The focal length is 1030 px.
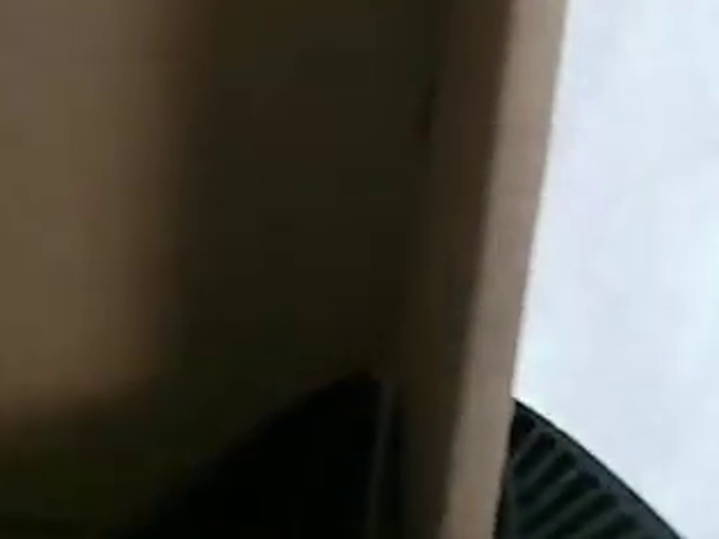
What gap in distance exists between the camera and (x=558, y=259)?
133mm

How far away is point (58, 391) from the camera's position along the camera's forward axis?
145 millimetres

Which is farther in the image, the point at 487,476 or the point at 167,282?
the point at 167,282

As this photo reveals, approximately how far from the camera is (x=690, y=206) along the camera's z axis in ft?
0.43

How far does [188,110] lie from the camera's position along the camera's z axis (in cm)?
13.9

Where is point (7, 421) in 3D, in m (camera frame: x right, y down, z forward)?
(-0.047, 0.021, 0.145)

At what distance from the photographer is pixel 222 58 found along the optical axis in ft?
0.45

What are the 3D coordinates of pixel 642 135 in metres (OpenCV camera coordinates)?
(0.036, -0.017, 0.130)

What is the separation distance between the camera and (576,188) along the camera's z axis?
0.13 m

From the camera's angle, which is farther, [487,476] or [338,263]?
[338,263]

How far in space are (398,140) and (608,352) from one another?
4.0 cm

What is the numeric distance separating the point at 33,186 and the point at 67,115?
0.034ft

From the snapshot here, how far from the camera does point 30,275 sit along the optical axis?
14.3 cm

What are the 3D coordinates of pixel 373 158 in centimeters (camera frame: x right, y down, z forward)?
(0.2, -1.5, 13.9)

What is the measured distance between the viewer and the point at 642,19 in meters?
0.13

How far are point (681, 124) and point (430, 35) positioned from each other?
35mm

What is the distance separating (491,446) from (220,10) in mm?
69

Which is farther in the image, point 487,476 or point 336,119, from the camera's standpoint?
point 336,119

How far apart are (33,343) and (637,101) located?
3.41 inches

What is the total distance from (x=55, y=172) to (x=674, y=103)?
8.1 cm

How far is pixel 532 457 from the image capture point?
0.12 m
